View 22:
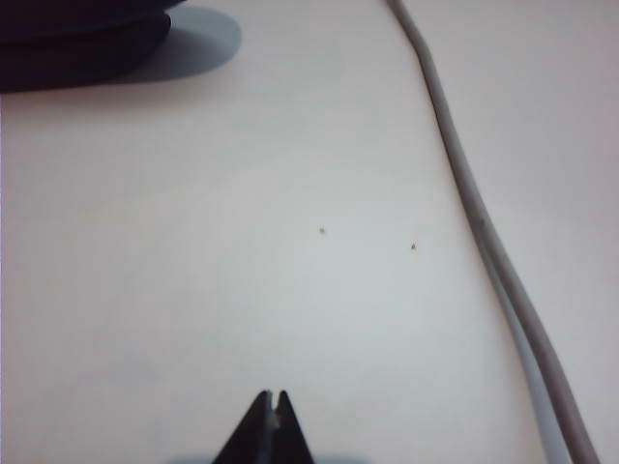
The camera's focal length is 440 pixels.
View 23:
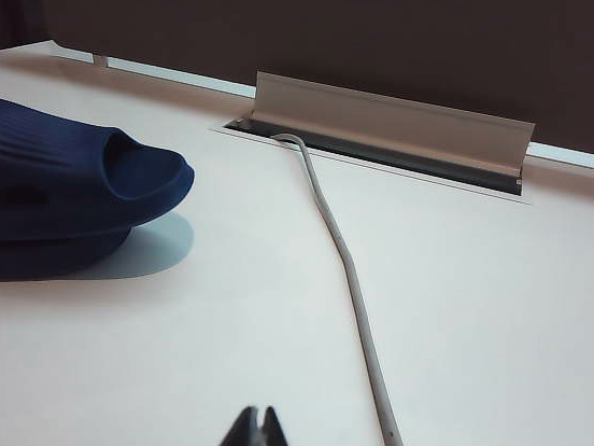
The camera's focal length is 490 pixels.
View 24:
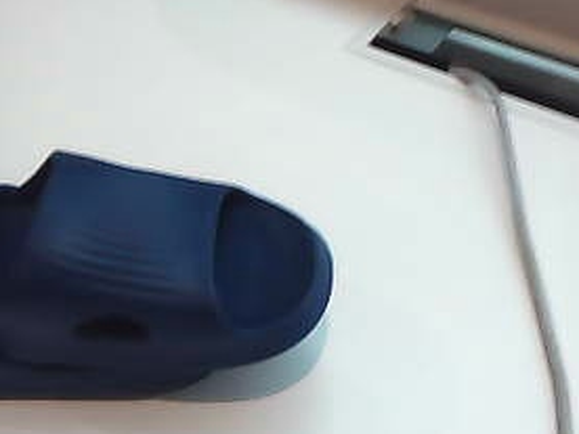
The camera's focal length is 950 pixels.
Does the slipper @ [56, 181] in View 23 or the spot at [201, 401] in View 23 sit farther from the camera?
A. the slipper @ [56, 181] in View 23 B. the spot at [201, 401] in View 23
A.
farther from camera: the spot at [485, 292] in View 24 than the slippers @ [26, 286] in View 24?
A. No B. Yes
B.
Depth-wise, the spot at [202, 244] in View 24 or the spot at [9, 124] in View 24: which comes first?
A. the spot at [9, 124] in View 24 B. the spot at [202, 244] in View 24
B.
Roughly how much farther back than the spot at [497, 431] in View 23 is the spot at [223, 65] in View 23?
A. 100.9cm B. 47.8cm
B.
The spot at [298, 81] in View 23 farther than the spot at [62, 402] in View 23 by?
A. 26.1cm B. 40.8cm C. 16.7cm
B.
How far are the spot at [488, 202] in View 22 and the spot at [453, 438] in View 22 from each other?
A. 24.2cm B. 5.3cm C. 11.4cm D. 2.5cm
C.
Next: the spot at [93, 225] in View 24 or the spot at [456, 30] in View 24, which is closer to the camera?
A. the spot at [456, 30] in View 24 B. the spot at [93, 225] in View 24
B.
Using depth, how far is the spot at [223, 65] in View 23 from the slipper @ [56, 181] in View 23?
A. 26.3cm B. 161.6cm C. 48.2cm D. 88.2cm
C.
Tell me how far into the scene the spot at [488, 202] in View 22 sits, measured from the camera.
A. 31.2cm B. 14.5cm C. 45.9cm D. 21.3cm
D.
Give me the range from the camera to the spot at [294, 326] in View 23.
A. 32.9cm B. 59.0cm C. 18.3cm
A.
